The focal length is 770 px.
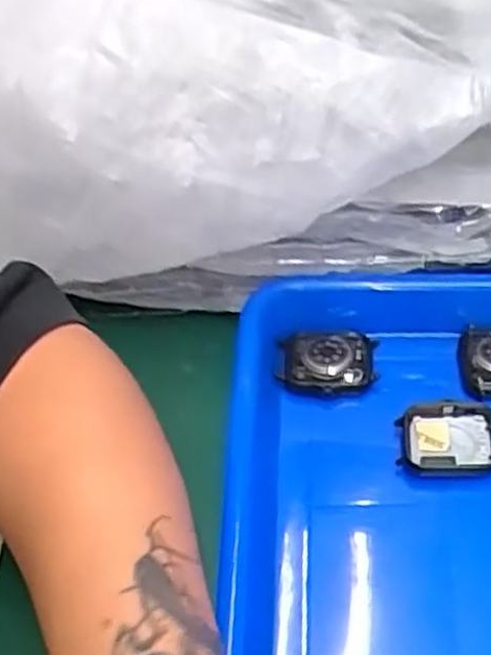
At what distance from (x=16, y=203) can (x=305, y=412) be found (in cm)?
16.0

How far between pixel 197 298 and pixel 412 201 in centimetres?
12.1

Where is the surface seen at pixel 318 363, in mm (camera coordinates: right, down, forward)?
(36, 19, 382)

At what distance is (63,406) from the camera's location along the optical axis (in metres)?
0.28

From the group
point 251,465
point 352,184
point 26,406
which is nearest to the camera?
point 26,406

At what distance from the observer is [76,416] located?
0.27 meters

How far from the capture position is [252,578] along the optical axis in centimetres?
37.3

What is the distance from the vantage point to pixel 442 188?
37.1 centimetres

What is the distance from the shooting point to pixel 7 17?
380 millimetres

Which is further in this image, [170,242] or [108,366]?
[170,242]

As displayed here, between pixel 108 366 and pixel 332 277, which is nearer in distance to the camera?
pixel 108 366

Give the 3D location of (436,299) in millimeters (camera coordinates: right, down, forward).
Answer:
(98, -13, 395)

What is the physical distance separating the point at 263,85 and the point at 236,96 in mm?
12

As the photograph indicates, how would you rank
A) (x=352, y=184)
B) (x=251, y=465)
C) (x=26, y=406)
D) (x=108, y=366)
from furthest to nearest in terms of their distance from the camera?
1. (x=251, y=465)
2. (x=352, y=184)
3. (x=108, y=366)
4. (x=26, y=406)

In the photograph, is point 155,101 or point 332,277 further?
point 332,277

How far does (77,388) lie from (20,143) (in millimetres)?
139

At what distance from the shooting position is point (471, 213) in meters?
0.38

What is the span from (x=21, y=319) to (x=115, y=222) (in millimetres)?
91

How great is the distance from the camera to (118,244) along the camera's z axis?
374 mm

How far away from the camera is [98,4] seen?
0.37 metres

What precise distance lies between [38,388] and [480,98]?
202mm

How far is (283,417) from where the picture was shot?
0.38 meters

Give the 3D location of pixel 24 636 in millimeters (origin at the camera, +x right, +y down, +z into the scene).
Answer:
(-85, 119, 287)
